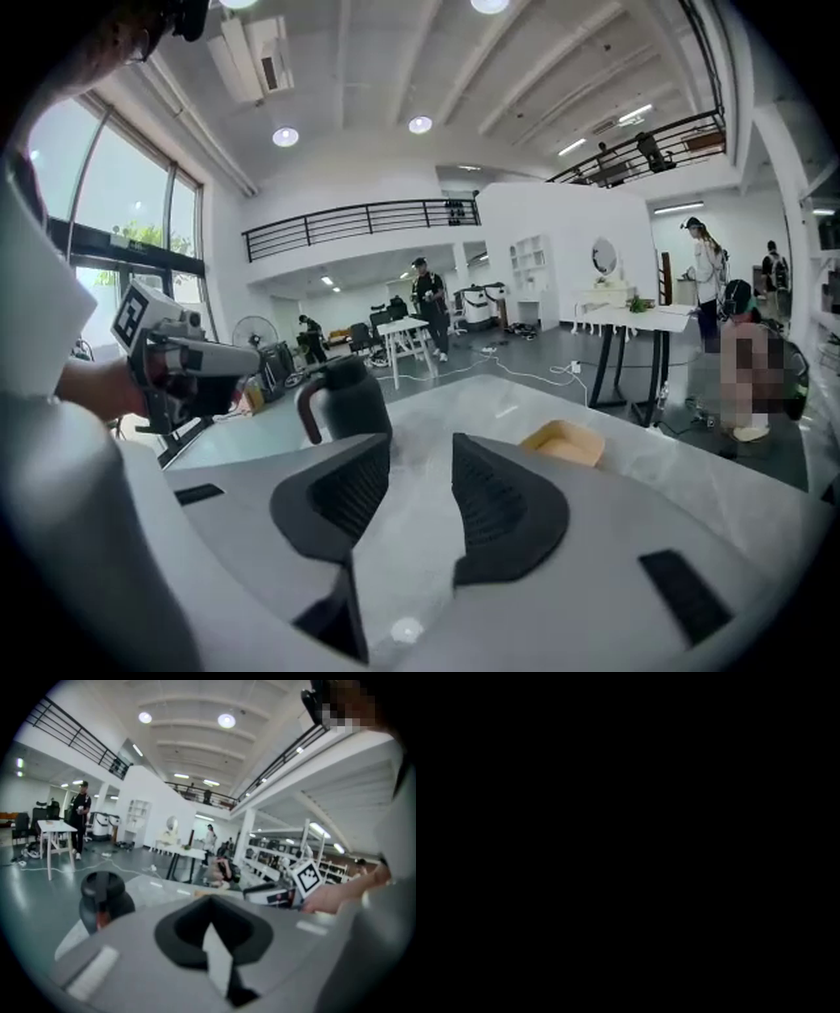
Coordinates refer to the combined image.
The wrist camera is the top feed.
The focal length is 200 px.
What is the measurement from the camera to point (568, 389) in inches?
62.08

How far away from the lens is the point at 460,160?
4694mm

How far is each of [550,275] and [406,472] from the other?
4250 mm

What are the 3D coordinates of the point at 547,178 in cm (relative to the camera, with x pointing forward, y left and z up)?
(556.3, -476.9, 615.2)

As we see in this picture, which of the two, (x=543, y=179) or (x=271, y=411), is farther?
(x=543, y=179)

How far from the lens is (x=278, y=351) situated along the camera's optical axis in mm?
3353

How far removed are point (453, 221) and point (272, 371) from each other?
5.917m

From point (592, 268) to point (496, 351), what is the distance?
2.232 m

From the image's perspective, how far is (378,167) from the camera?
163.38 inches

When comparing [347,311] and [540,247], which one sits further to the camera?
[347,311]

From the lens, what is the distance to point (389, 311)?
4.125 meters

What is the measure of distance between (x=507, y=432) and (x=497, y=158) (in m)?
7.936

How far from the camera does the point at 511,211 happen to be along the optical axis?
12.554 feet

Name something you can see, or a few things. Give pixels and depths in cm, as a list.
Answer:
- container (567,443): 29.0 cm

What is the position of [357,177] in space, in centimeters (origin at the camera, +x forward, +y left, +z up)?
(404.6, 164.6, 410.3)

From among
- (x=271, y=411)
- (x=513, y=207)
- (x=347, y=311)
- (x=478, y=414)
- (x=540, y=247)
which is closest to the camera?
(x=478, y=414)

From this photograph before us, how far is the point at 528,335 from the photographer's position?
3321 millimetres

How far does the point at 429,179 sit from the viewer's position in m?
4.610
